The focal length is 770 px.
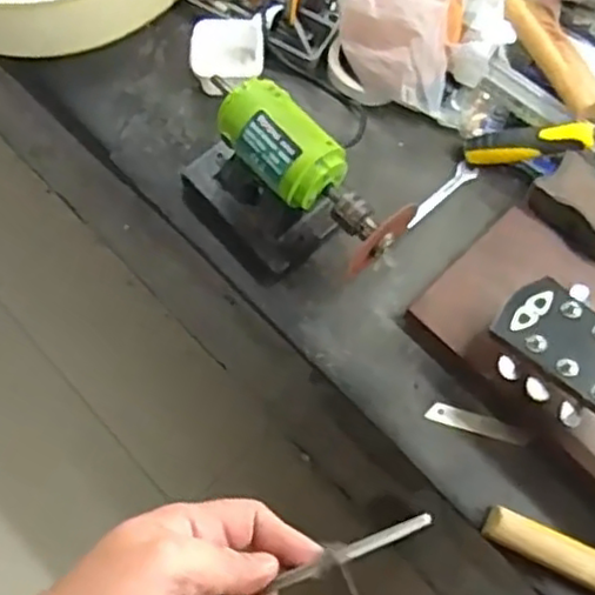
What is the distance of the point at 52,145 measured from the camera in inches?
63.04

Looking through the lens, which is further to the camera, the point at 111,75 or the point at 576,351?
the point at 111,75

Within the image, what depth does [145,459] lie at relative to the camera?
1.644 meters

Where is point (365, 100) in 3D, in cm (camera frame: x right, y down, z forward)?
(7.4, -21.5, 84.5)

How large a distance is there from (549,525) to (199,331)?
1003 millimetres

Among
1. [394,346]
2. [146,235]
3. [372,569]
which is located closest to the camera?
[394,346]

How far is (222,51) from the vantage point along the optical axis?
0.836 meters

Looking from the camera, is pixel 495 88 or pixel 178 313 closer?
pixel 495 88

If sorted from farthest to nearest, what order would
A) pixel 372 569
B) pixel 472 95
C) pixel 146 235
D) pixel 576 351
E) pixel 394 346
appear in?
pixel 146 235 → pixel 372 569 → pixel 472 95 → pixel 394 346 → pixel 576 351

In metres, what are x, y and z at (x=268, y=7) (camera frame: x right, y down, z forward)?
(-0.032, -0.322, 0.861)

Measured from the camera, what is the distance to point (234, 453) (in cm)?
157.8

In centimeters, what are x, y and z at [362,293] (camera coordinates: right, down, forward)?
(6.5, -0.4, 76.4)

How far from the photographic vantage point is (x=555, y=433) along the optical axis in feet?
2.381

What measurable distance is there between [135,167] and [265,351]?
30.97 inches

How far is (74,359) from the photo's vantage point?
1.666 meters

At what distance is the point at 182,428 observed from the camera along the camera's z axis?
63.67 inches

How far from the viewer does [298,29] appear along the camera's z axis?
855mm

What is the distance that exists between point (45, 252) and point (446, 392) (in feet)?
3.743

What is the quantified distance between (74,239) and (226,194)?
3.040ft

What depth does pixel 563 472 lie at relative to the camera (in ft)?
2.371

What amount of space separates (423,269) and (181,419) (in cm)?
96.3

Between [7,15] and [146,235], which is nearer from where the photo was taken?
[7,15]

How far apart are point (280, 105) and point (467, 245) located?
23.8 cm
